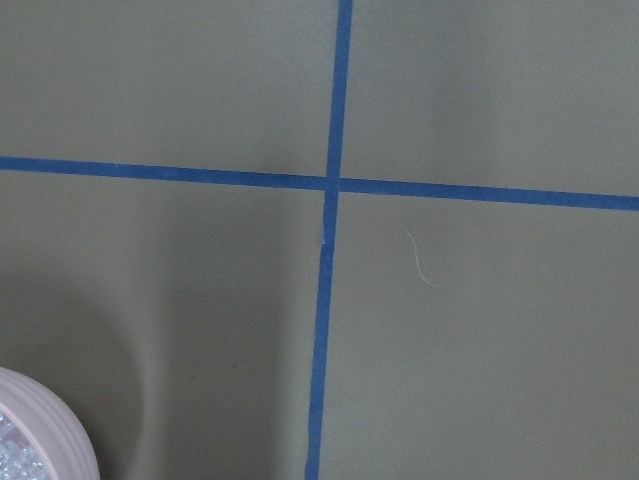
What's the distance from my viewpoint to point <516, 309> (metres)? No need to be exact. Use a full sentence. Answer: Point <516, 309> appears at a camera distance of 0.33 metres.
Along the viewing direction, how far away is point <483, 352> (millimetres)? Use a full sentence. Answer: The z-distance from the camera to point <483, 352> is 332 millimetres.
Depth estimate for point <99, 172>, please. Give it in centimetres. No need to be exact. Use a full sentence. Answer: Point <99, 172> lies at roughly 35 centimetres from the camera.
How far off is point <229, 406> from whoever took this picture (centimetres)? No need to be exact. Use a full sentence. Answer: Seen from the camera, point <229, 406> lies at a depth of 34 centimetres.
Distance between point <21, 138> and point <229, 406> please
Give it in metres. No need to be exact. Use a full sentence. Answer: The real-world distance between point <21, 138> and point <229, 406> is approximately 0.26 metres.
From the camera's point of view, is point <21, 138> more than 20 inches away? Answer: Nope.
